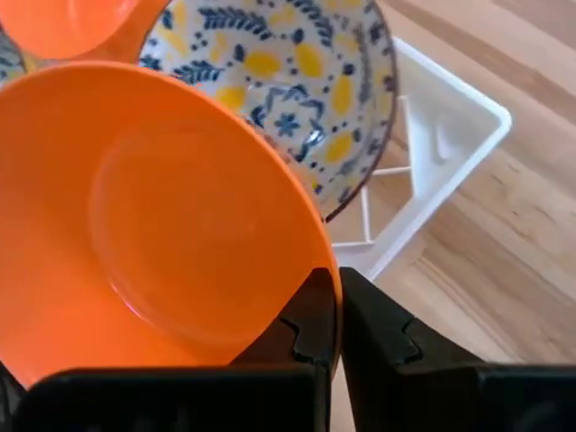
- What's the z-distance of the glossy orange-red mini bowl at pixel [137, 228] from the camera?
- 149 mm.
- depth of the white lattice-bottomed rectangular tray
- Approximately 186 mm.
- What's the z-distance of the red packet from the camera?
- I can't answer that: there isn't a red packet in the photo.
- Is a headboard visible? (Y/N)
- N
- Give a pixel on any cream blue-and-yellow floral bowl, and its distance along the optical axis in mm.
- [282, 72], 195 mm
